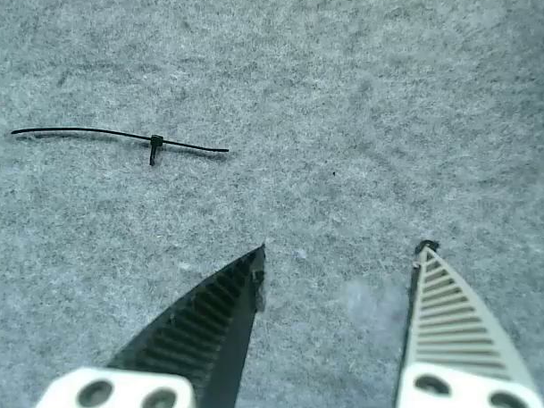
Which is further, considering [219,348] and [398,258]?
[398,258]

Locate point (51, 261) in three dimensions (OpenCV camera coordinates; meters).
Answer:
(-0.104, 0.027, 0.193)

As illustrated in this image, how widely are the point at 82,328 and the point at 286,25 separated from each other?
0.168 m

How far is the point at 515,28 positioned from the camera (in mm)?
170

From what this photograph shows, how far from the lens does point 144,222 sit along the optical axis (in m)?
0.187

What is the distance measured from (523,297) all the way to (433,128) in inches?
3.03

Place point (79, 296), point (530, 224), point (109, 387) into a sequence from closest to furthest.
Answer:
point (109, 387), point (530, 224), point (79, 296)

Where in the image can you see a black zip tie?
(154, 141)

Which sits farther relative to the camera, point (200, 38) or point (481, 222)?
point (200, 38)

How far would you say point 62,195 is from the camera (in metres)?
0.195

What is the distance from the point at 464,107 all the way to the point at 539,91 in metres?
0.031

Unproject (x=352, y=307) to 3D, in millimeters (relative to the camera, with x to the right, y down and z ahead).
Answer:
(34, 43, 169)

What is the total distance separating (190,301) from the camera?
4.08 inches

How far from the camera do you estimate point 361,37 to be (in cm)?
18.0

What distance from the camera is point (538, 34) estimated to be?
168 mm

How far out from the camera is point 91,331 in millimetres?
186

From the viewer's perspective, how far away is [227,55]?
0.189 m

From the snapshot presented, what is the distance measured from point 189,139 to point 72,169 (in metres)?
0.059
